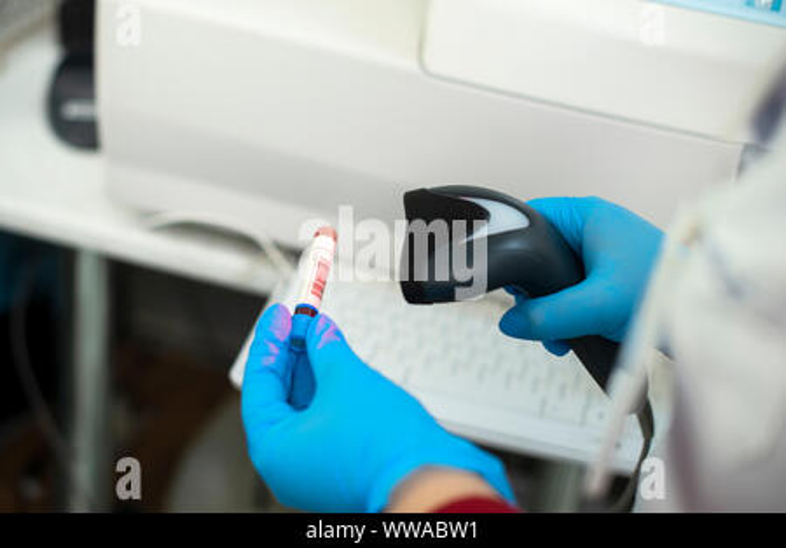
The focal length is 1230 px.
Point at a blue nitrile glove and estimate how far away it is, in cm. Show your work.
Position in the image: (341, 424)
Endpoints: (247, 376), (512, 498)
Apparent size = √((512 - 247)² + (498 - 376)²) = 292 px
Physical size ≈ 18.1 cm
Distance from the camera = focal length × physical size / apparent size = 1230 × 18.1 / 292 = 76.2 cm
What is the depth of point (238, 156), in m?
0.991
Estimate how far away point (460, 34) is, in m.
0.883
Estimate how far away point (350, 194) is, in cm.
97.4
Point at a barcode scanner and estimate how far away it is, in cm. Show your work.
Position in the image: (489, 257)
Endpoints: (404, 206), (617, 344)
Apparent size = √((617 - 404)² + (344 - 206)²) = 254 px
Physical size ≈ 16.9 cm
Distance from the camera = focal length × physical size / apparent size = 1230 × 16.9 / 254 = 81.8 cm
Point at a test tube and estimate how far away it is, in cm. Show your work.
Position in the image: (311, 283)
Endpoints: (294, 349), (327, 227)
Apparent size = √((327 - 294)² + (349 - 227)²) = 126 px
Physical size ≈ 8.6 cm
Distance from the camera = focal length × physical size / apparent size = 1230 × 8.6 / 126 = 84.0 cm
